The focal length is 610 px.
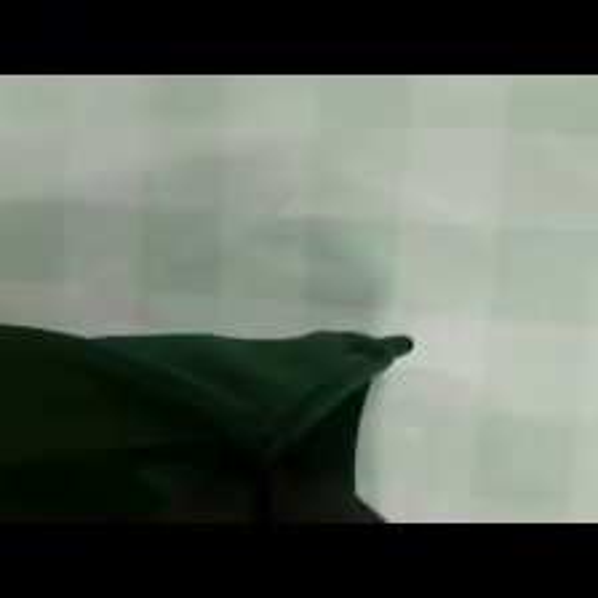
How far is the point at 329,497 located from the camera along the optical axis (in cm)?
14.3

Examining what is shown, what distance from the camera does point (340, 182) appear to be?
0.266 m

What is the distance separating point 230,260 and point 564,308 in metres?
0.144

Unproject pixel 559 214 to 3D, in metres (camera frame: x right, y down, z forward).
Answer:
(0.122, -0.048, 0.250)

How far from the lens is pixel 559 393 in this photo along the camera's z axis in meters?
0.259

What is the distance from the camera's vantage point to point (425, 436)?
27.3 cm

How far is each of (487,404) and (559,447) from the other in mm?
34

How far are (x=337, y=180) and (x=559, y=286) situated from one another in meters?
0.102

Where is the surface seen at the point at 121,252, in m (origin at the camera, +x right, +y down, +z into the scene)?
(-0.066, -0.038, 0.291)

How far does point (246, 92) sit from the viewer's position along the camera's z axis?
0.884 feet

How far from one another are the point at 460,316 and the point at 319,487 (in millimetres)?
141

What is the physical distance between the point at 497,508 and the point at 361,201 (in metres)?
0.148

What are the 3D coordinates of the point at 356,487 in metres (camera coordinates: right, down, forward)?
(0.045, 0.072, 0.282)

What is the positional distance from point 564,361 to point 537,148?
8.9 centimetres

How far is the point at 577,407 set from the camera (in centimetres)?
25.8

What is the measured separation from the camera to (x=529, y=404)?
263mm

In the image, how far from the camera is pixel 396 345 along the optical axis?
270 mm

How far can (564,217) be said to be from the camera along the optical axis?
24.9 centimetres
